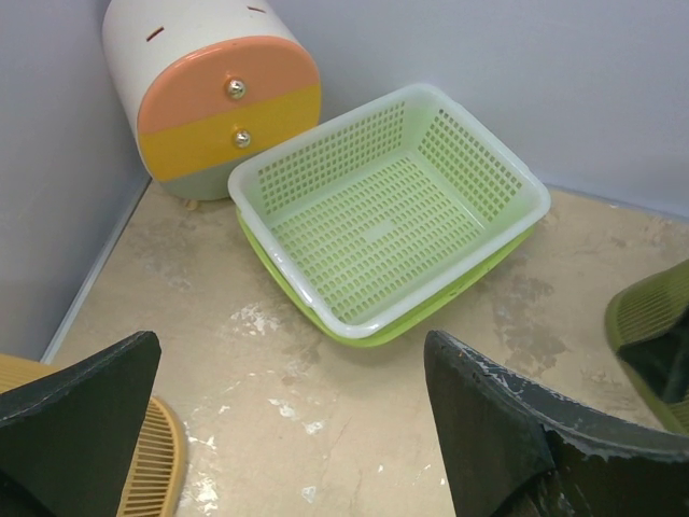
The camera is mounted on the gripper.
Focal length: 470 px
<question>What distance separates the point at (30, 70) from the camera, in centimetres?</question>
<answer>44.9 centimetres</answer>
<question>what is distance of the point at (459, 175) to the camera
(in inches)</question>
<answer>27.4 inches</answer>
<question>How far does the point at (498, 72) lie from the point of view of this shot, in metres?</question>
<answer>0.637 metres</answer>
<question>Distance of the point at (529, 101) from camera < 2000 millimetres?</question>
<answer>yes</answer>
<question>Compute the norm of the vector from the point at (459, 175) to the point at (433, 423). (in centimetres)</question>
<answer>35.5 centimetres</answer>
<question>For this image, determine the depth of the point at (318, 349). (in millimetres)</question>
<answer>580 millimetres</answer>
